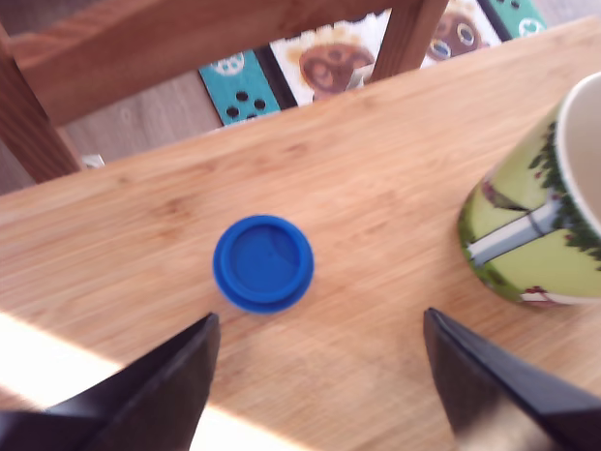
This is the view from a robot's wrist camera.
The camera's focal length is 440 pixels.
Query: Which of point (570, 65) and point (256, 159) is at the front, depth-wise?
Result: point (256, 159)
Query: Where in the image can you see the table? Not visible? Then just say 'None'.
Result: (376, 186)
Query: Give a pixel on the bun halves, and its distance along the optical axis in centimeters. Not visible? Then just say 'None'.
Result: None
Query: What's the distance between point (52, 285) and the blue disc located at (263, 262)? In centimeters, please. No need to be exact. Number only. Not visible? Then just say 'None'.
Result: 9
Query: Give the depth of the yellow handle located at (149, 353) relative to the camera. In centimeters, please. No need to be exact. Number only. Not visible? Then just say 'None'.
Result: None
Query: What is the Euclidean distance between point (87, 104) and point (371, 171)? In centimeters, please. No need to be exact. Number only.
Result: 17
